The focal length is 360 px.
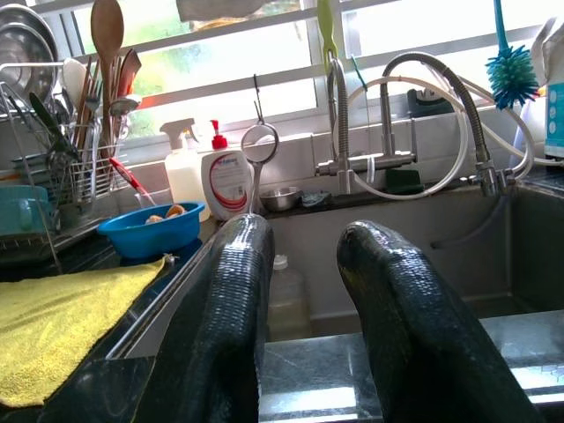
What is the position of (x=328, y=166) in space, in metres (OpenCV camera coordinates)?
(0.081, -0.080, 0.649)

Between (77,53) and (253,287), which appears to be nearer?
(253,287)

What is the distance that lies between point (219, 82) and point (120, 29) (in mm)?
191

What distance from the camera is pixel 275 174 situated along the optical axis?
0.701 metres

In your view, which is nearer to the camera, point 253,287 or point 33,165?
point 253,287

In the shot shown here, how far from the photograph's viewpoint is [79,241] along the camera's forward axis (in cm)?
64.7

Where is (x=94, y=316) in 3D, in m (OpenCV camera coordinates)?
(-0.186, 0.105, 0.348)

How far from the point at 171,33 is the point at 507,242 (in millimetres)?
761

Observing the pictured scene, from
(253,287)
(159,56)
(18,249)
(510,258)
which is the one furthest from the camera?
(159,56)

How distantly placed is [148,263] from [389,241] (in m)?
0.464

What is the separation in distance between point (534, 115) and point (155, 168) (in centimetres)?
70.8

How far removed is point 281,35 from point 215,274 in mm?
731

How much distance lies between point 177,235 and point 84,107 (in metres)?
0.289

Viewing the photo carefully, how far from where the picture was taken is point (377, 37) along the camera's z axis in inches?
28.88

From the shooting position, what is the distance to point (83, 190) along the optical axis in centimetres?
56.8

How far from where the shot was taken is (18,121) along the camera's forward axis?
553 mm

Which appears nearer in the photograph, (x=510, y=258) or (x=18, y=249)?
(x=18, y=249)

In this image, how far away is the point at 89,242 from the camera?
66.3 cm

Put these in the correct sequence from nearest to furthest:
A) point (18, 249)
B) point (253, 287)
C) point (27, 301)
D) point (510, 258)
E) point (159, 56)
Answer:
point (253, 287) < point (27, 301) < point (18, 249) < point (510, 258) < point (159, 56)

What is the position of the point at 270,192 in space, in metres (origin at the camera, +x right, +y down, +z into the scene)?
(-0.025, -0.034, 0.692)

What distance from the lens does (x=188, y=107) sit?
2.381 feet

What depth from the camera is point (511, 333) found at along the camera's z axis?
21.9 centimetres

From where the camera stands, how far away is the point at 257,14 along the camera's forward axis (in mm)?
674
